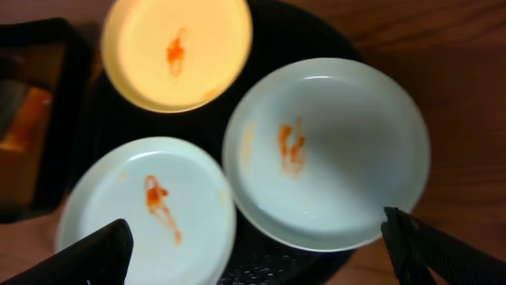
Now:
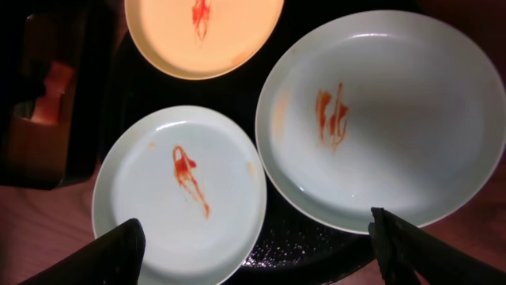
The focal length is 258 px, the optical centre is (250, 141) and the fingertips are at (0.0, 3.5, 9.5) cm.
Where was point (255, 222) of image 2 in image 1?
[224, 246]
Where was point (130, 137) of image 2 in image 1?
[102, 167]
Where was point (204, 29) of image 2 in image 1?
[178, 68]
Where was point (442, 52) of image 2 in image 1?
[376, 92]
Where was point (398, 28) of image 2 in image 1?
[341, 73]
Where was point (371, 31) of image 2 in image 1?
[321, 74]
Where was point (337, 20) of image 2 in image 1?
[293, 64]
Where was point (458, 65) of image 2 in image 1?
[389, 103]
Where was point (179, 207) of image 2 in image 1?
[150, 235]
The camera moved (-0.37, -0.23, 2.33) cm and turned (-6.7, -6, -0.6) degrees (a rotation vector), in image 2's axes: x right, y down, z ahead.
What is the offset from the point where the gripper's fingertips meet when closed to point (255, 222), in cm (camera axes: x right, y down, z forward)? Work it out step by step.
In image 1: (224, 246)
Lens distortion: small
With the camera's turn undone = (224, 246) rotated by (6.7, 6, 0.6) degrees = (251, 212)
Parallax in y = 212 − 222 = -10 px
Pixels from centre = 212 − 141 = 71 px
Depth = (focal length × move down − pixels from centre × move ahead) ÷ parallax = (258 × (-0.23) − 71 × 2.33) ÷ (-10) = (-59.34 − 165.43) ÷ (-10) = -224.77 ÷ (-10) = 22.5 cm
Right of the camera = (x − centre x) × depth ÷ focal length = (255 − 250) × 22.5 ÷ 258 = 0.4 cm
Down from the camera = (y − centre y) × depth ÷ focal length = (222 − 141) × 22.5 ÷ 258 = 7.1 cm
From the fingertips = (right, down, depth) − fingertips = (0.4, 7.1, 22.5) − (0.0, 3.5, 9.5) = (0.4, 3.6, 13.0) cm
If I closed now, would that point be between the fingertips? no
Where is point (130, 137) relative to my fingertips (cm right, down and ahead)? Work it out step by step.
In image 1: (102, 167)
Lens distortion: small
With the camera's turn undone = (102, 167) rotated by (6.7, 6, 0.6) degrees = (136, 135)
Parallax in x = 136 − 130 = 6 px, too small to triangulate
Depth ≈ 27.8 cm
Right of the camera = (x − centre x) × depth ÷ focal length = (130 − 250) × 27.8 ÷ 258 = -12.9 cm
Down from the camera = (y − centre y) × depth ÷ focal length = (137 − 141) × 27.8 ÷ 258 = -0.4 cm
From the fingertips = (right, down, depth) − fingertips = (-12.9, -0.4, 27.8) − (0.0, 3.5, 9.5) = (-12.9, -3.9, 18.3) cm
If I closed now, would that point be between the fingertips? no
